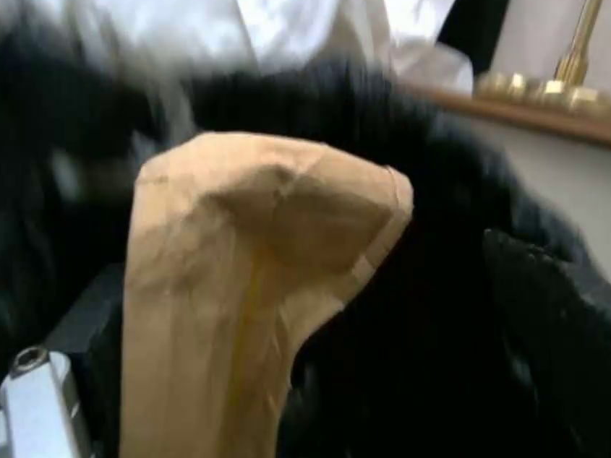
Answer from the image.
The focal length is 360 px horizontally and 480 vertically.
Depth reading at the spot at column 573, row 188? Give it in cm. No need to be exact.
around 35 centimeters
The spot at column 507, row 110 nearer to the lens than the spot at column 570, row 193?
no
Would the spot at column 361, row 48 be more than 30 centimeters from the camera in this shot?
yes
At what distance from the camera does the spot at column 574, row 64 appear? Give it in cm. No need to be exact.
around 49 centimeters
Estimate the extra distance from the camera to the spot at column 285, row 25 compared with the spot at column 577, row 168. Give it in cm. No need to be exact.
around 9 centimeters
